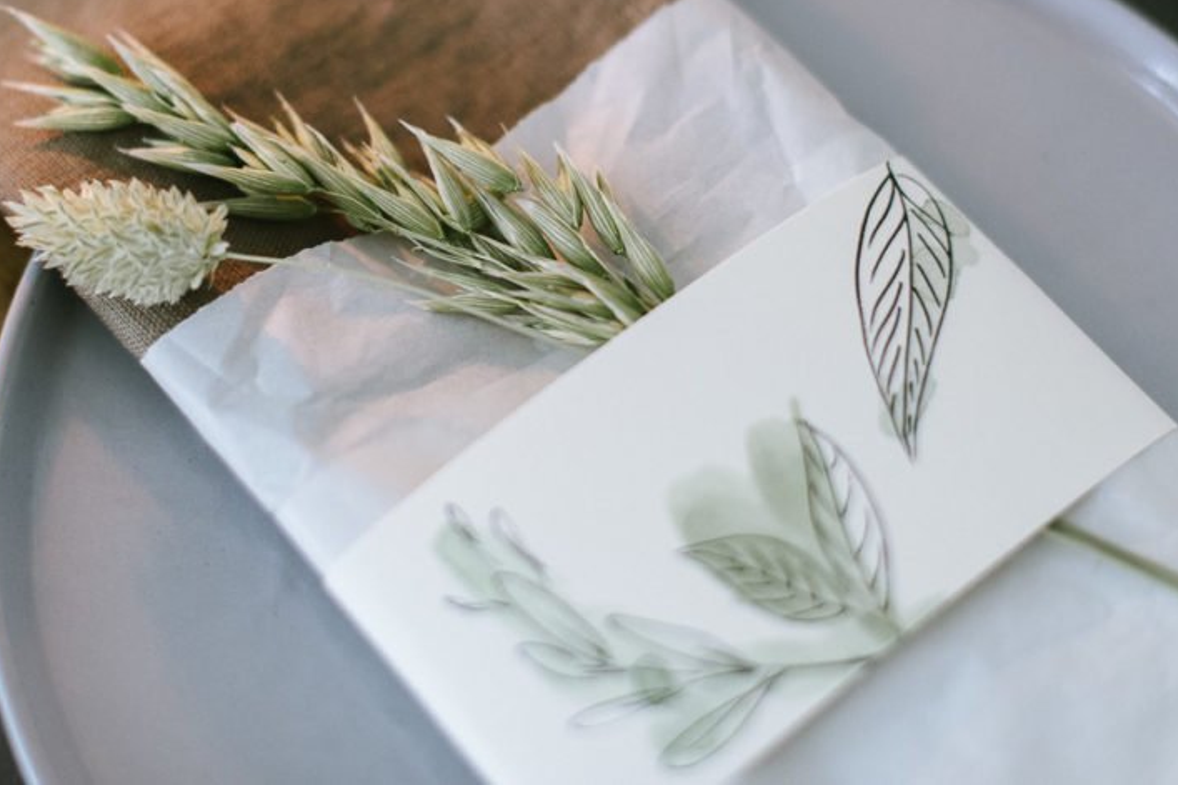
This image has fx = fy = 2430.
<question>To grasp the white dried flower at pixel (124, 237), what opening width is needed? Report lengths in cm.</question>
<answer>1.8</answer>
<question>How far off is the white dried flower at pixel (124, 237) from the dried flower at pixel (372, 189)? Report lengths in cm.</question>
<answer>4.0</answer>
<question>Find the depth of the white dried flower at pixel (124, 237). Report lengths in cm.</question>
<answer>36.9</answer>
